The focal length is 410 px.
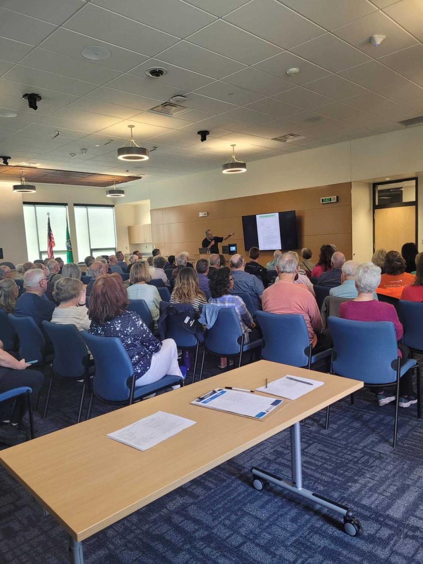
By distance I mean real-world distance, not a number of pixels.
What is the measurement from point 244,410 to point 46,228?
14679 mm

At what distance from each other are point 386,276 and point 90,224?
521 inches

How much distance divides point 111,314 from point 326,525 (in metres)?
1.89

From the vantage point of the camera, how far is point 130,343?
301 cm

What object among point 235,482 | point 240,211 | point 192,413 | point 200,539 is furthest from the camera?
point 240,211

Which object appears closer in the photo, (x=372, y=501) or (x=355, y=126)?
(x=372, y=501)

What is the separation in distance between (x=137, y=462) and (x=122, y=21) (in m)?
4.18

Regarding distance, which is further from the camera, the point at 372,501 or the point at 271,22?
the point at 271,22

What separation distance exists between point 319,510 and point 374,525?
30 cm

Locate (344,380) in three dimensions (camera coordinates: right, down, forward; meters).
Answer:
(0.70, 0.51, 2.16)

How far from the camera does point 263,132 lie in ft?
28.0

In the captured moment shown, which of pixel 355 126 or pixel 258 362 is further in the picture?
pixel 355 126

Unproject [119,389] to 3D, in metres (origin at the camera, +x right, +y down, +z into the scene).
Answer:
(-0.66, 0.77, 2.96)

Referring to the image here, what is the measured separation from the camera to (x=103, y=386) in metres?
3.02

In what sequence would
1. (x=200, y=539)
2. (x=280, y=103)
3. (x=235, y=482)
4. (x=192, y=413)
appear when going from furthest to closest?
(x=280, y=103), (x=235, y=482), (x=200, y=539), (x=192, y=413)

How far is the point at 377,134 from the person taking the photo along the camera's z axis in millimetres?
9180

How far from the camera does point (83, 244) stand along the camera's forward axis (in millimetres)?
15891

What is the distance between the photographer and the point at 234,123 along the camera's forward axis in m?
7.79

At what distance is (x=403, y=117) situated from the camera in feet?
25.8

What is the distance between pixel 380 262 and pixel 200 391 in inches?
168

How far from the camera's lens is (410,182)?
9727mm

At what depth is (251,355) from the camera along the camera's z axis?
4582mm

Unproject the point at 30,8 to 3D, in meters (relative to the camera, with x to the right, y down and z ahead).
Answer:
(-1.64, -2.48, 3.74)
